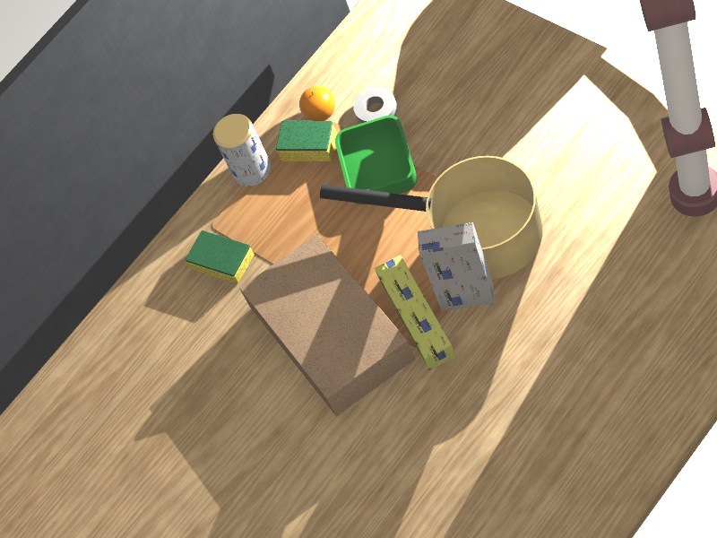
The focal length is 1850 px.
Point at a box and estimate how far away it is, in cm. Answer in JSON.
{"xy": [456, 266], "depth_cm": 274.1}
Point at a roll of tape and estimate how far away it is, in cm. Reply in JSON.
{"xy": [372, 99], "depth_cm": 307.5}
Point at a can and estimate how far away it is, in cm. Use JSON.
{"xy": [242, 150], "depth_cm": 296.4}
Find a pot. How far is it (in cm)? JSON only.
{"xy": [476, 200], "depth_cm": 293.5}
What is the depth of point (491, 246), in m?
2.778
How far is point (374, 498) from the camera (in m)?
2.718
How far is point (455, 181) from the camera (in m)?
2.897
